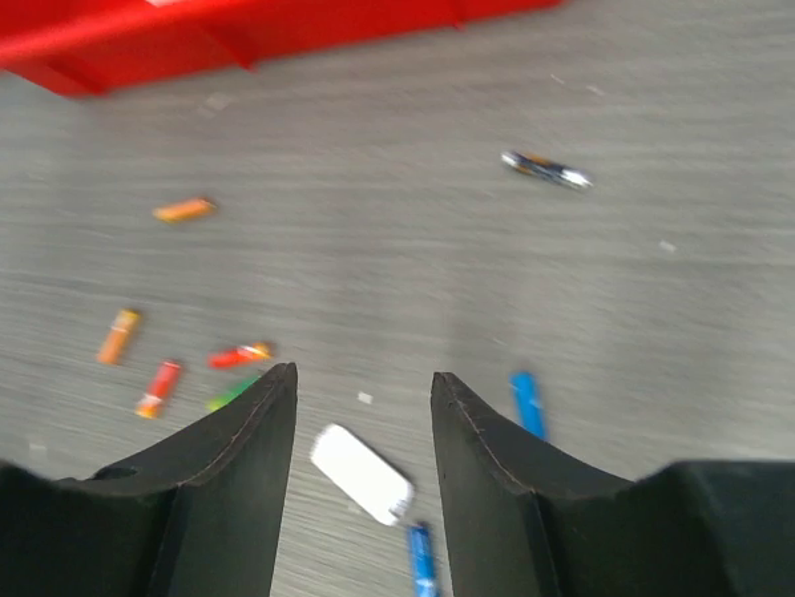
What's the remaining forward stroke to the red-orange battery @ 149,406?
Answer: 94 millimeters
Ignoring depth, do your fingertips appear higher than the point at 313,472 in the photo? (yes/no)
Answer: Yes
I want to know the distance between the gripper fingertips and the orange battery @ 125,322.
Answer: 275 millimeters
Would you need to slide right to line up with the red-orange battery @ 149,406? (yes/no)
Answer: No
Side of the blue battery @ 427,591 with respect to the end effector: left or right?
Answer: Right
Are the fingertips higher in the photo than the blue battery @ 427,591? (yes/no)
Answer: Yes
